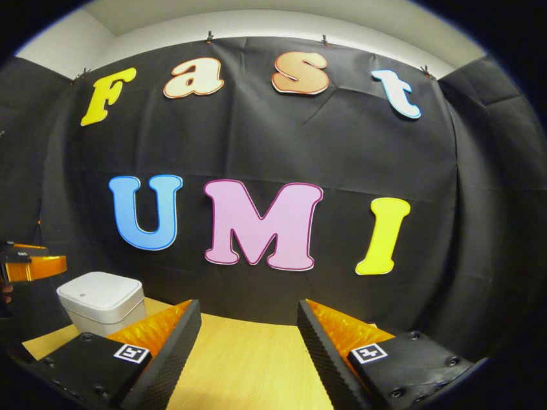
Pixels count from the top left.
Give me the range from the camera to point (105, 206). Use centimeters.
64.5 centimeters from the camera.
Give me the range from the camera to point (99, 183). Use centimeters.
63.0 centimeters from the camera.
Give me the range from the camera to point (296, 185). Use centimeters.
59.0 centimeters from the camera.
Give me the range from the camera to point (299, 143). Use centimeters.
57.5 centimeters from the camera.
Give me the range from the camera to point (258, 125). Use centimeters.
57.0 centimeters from the camera.
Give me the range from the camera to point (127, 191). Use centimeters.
61.9 centimeters from the camera.
